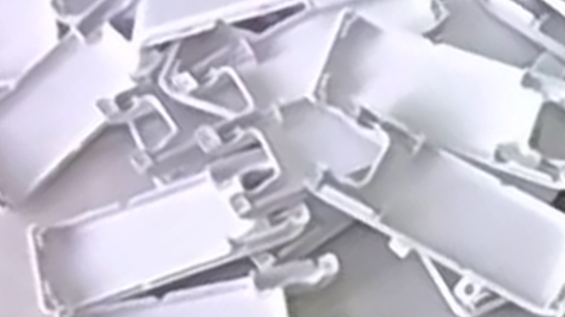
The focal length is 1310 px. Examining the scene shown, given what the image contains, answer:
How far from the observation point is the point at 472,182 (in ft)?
1.582

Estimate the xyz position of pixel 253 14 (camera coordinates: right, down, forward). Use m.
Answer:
(-0.011, -0.057, 0.520)

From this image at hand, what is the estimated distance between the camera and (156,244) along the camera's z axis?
50.1 centimetres

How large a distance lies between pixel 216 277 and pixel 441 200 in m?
0.089

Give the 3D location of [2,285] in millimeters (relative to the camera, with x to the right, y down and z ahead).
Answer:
(-105, 48, 502)

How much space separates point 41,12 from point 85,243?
106 millimetres

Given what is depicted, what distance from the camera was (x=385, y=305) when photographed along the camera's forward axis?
483 millimetres

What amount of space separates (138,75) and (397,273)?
0.134 metres

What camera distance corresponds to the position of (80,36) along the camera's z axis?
1.792 ft

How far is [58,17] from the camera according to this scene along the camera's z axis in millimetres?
552

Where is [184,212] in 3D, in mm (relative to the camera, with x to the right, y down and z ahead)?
(-37, 21, 505)

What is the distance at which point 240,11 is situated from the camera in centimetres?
52.0

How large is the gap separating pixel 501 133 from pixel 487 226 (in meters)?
0.035

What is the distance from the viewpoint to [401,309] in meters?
0.481

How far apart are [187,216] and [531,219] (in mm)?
130

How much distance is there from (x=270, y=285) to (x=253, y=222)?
24mm

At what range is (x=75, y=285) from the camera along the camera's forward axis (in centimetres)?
50.2

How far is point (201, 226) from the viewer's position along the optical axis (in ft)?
1.638
